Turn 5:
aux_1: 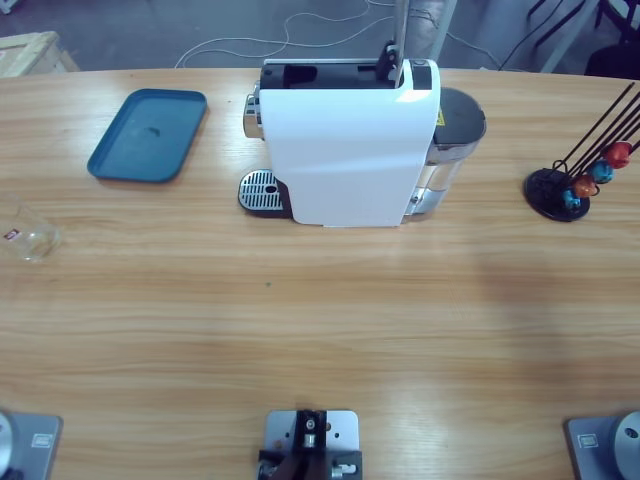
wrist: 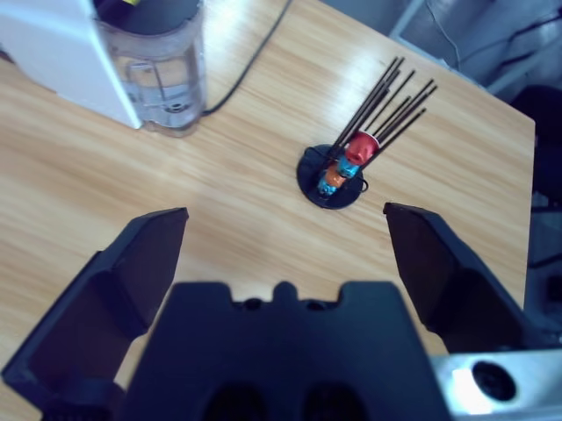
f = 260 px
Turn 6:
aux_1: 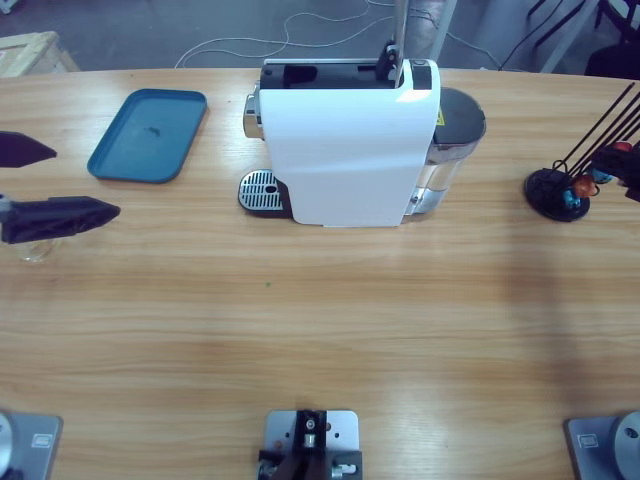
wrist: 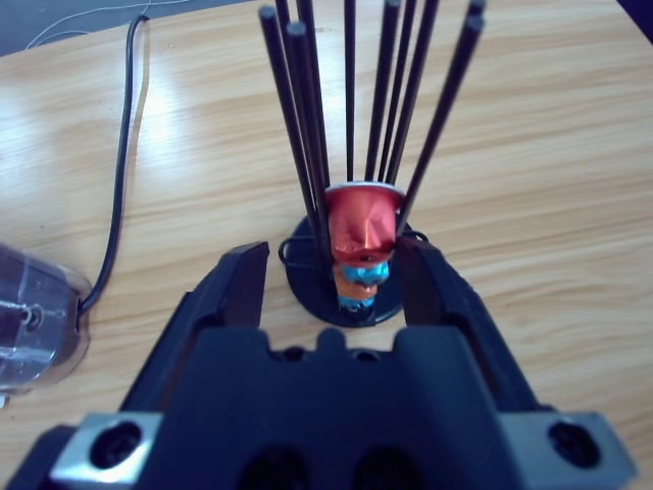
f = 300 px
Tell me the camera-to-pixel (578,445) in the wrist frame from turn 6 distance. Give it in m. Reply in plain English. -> Its depth is about 0.046 metres.
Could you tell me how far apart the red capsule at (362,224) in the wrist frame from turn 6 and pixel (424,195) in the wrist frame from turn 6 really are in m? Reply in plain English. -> That's roughly 0.179 metres.
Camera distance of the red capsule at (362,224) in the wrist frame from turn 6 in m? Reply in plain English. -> It's roughly 0.111 metres from the lens.
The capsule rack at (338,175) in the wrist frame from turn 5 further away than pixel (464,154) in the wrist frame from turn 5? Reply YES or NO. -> NO
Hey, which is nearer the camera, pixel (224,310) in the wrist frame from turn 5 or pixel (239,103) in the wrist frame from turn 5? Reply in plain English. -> Closer: pixel (224,310) in the wrist frame from turn 5
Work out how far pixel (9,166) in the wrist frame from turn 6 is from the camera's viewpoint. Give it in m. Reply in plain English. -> 0.297 metres, roughly.
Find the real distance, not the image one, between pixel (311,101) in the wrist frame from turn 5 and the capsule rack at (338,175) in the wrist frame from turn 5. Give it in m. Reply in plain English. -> About 0.189 metres.
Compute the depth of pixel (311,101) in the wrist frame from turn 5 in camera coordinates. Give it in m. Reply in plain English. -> About 0.450 metres.
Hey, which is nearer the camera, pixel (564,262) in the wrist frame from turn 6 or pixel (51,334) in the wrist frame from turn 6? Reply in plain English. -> It's pixel (51,334) in the wrist frame from turn 6.
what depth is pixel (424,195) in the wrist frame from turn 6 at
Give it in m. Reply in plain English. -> The camera is 0.270 metres from pixel (424,195) in the wrist frame from turn 6.
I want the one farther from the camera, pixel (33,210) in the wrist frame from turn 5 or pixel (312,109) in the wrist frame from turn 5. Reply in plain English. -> It's pixel (312,109) in the wrist frame from turn 5.
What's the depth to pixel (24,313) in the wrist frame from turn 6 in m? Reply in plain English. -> 0.188 metres or so.
